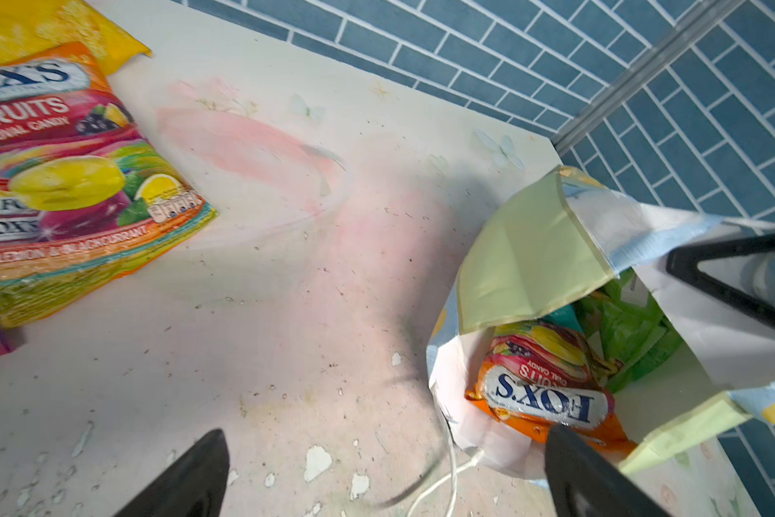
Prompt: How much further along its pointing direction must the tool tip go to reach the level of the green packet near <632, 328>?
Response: 18.3 cm.

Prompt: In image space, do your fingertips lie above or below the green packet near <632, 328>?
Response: Below.

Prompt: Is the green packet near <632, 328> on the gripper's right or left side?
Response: Right.

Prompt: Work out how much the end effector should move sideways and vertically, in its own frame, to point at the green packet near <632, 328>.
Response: Right 23.8 cm, down 11.1 cm.

